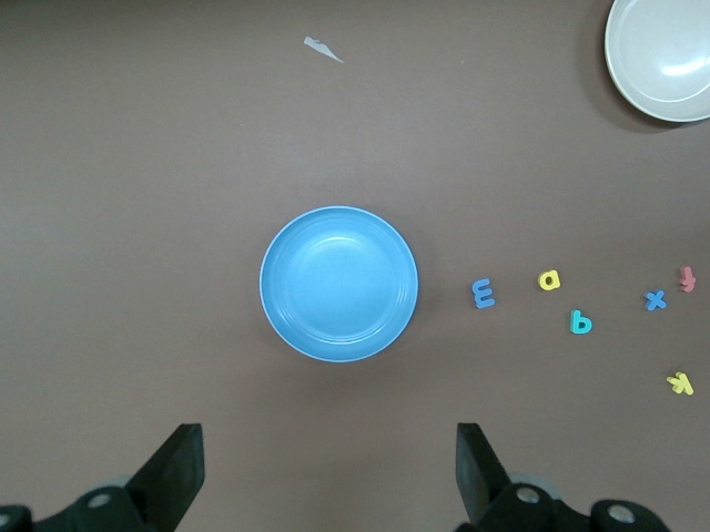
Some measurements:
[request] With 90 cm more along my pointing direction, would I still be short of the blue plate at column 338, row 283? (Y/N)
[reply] N
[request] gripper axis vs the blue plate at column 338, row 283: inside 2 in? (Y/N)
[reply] Y
